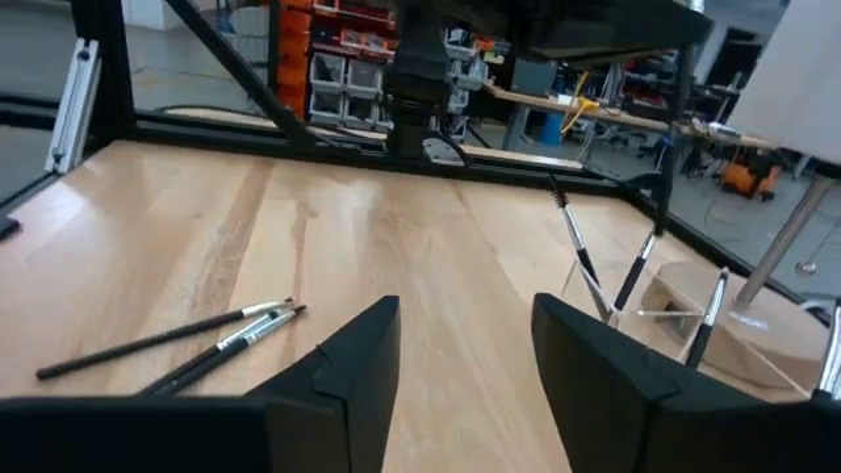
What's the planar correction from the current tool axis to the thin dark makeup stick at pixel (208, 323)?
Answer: Left 0.148 m and down 0.090 m.
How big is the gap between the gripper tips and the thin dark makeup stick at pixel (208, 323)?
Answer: Approximately 0.222 m.
